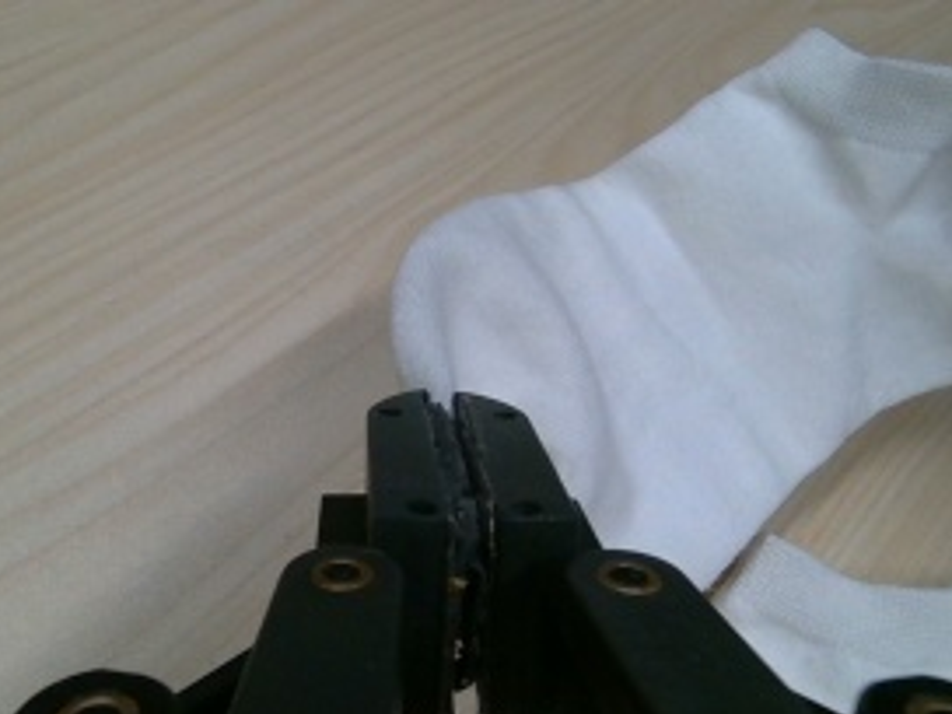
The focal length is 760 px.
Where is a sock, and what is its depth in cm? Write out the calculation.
Position in the image: (701, 302)
Edges: (665, 132), (829, 453)
Size in the image = √((829 - 665)² + (453 - 132)²) = 360 px
Physical size ≈ 8.4 cm
Depth = focal length · physical size / size in the image = 760 · 8.4 / 360 = 17.7 cm
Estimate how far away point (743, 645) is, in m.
0.060
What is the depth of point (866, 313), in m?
0.178
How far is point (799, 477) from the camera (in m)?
0.173
